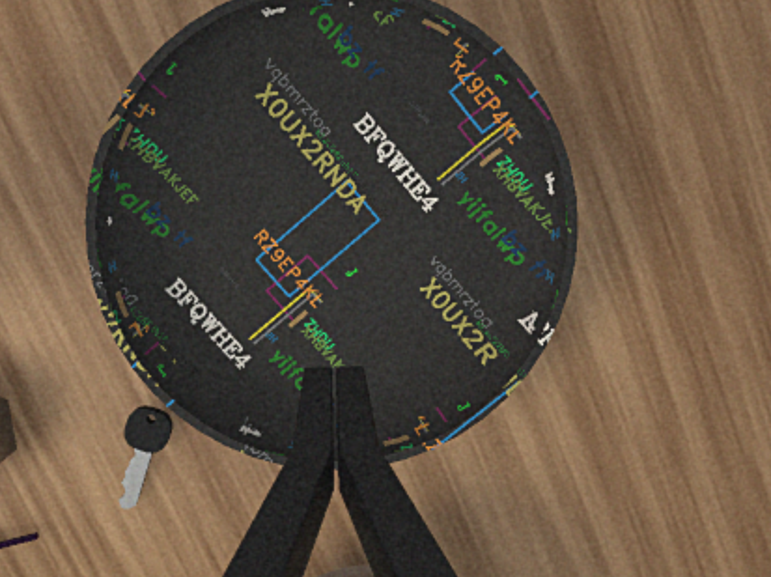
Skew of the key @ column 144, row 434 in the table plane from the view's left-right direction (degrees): 71
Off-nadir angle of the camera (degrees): 12
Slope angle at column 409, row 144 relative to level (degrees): 0
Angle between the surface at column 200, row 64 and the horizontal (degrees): 42
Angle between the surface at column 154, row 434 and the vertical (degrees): 90
